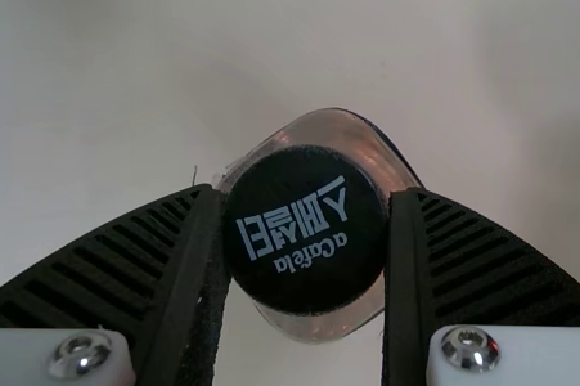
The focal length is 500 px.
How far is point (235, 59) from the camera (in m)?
0.312
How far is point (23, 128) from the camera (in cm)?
32.3
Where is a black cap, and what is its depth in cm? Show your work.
Pixel: (305, 218)
Opposite edges: (299, 314), (310, 147)
Apparent span = sqrt((310 - 299)^2 + (314 - 147)^2) = 167 px
True span: about 3.9 cm
Depth = focal length * true span / apparent span = 500 * 3.9 / 167 = 11.7 cm
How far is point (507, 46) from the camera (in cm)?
29.3
